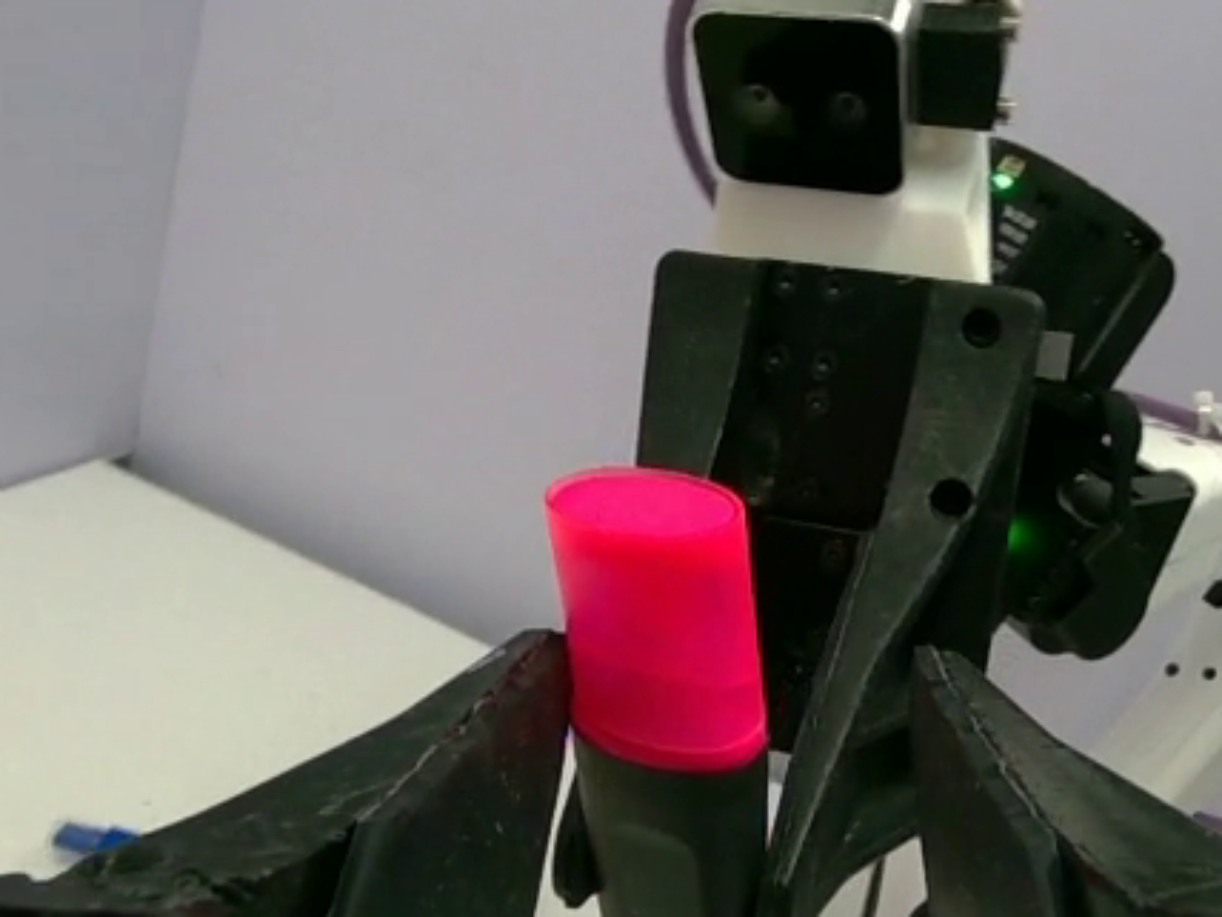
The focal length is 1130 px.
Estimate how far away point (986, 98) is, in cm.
22.0
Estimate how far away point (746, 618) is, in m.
0.14
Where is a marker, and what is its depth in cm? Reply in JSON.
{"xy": [649, 544], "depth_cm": 12.6}
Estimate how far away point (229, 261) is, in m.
0.87
